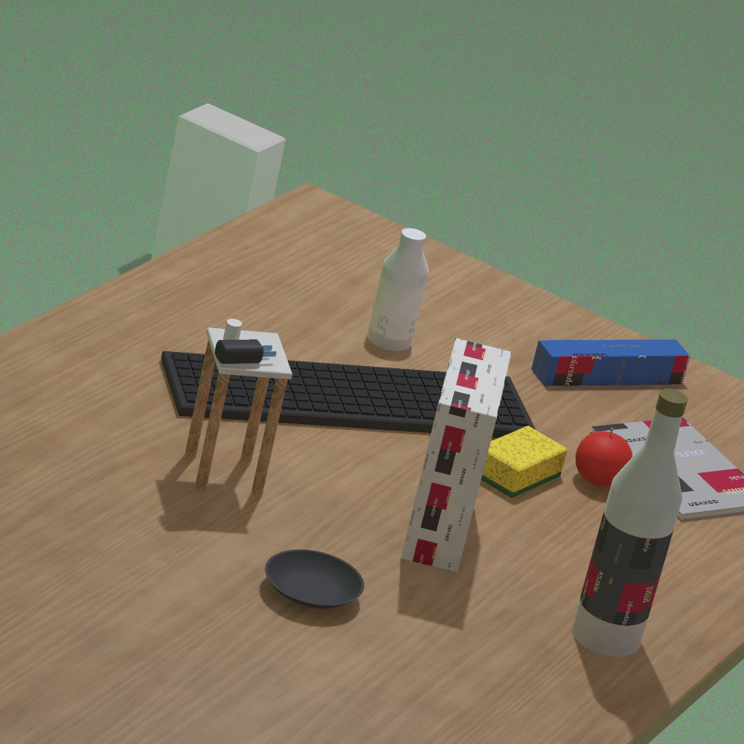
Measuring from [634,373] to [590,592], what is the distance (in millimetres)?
624

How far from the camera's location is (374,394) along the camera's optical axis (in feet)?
12.79

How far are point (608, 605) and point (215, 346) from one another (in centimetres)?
51.6

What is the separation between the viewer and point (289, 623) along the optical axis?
3.46m

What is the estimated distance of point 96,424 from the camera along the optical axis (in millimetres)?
3740

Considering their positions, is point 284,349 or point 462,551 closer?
point 462,551

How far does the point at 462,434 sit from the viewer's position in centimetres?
353.8

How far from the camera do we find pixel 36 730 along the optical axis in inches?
125.90

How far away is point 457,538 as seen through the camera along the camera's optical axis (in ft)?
11.80

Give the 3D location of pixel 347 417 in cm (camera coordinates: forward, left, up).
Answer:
(384.5, 2.8, -5.3)

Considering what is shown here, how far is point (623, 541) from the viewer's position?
3.47m

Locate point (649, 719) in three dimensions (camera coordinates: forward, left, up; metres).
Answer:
(3.436, -0.288, -0.361)

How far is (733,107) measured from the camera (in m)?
7.01

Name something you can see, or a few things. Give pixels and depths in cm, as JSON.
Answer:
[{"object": "bowl", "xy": [314, 578], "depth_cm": 353.7}, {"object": "sponge", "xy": [522, 461], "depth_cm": 378.5}]

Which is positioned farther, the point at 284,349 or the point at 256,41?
the point at 256,41

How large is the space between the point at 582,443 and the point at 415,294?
314 mm

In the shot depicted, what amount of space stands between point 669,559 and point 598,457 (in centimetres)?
15.7

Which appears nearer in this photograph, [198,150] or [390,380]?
[390,380]
